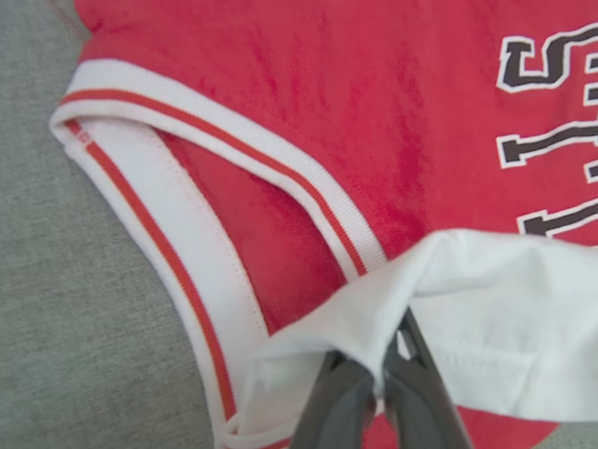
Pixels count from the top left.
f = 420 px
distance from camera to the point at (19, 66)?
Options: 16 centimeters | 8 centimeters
16 centimeters
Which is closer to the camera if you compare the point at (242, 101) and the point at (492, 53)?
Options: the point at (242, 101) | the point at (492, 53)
the point at (242, 101)
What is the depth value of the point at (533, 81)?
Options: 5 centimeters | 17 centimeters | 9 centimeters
17 centimeters
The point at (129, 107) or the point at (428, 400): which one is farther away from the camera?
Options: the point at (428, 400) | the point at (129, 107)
the point at (129, 107)
